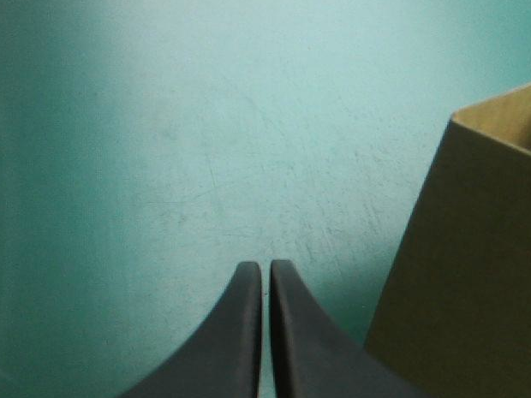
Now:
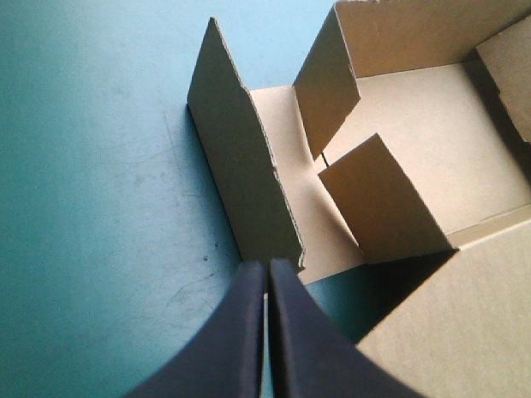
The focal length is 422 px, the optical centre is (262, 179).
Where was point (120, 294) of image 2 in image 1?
[161, 330]
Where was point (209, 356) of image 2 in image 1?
on the gripper
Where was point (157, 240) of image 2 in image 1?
[198, 278]
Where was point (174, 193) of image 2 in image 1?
[215, 233]
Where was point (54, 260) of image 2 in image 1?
[101, 295]
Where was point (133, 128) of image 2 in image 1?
[178, 169]
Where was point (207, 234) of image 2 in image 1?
hidden
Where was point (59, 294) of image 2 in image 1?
[104, 329]
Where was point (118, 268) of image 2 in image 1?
[160, 305]
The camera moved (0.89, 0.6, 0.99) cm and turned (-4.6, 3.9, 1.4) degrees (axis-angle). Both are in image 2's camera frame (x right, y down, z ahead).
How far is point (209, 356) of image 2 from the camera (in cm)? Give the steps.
In image 1: it moves with the camera, so can't triangulate
Estimated depth ≈ 7.2 cm
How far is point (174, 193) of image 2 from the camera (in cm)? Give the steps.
In image 1: (215, 233)
Lens distortion: small
With the camera's turn undone = (215, 233) rotated by (4.6, -3.9, -1.4) degrees = (187, 201)
Shift in x = 187 - 174 = 13 px
Pixels from centre = 187 - 262 = -75 px
Depth = (focal length * move right - pixels from centre * move ahead) / shift = (422 * 0.89 - (-75) * 0.99) / 13 = (375.58 - (-74.25)) / 13 = 449.83 / 13 = 34.6 cm
